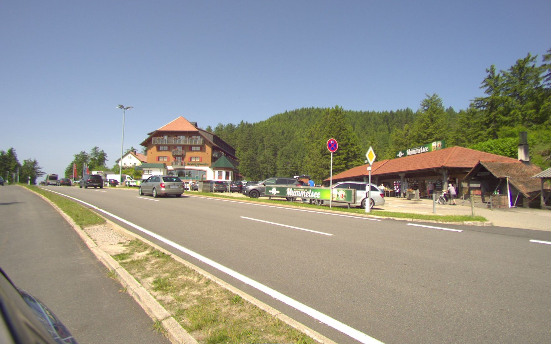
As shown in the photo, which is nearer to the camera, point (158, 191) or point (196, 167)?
point (158, 191)

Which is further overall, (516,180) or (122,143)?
(122,143)

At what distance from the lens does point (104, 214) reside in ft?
34.8

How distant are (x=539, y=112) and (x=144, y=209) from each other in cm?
6469

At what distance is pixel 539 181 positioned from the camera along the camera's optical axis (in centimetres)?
2215

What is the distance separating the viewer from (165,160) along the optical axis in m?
79.5

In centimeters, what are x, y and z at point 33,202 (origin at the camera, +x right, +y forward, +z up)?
(-1265, 1524, -162)

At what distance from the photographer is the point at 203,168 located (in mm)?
78439

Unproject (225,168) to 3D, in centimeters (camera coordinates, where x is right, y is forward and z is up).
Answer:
(-1217, 7629, 76)

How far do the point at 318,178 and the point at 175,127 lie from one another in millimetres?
41453

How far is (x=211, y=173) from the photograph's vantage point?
257 ft

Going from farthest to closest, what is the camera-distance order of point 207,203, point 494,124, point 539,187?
1. point 494,124
2. point 539,187
3. point 207,203

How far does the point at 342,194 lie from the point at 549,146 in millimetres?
31603

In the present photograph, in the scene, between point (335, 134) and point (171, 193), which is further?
point (335, 134)

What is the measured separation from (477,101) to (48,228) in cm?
6945

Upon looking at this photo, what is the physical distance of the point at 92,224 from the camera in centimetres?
841

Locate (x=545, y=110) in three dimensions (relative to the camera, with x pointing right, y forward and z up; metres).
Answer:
(45.21, 47.11, 9.66)

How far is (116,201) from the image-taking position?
16.2 meters

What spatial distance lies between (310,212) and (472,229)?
18.4ft

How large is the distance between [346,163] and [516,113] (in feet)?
108

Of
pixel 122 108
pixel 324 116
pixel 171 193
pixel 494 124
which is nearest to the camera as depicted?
pixel 171 193

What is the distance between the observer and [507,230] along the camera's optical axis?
28.1ft

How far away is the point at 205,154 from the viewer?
78684 millimetres
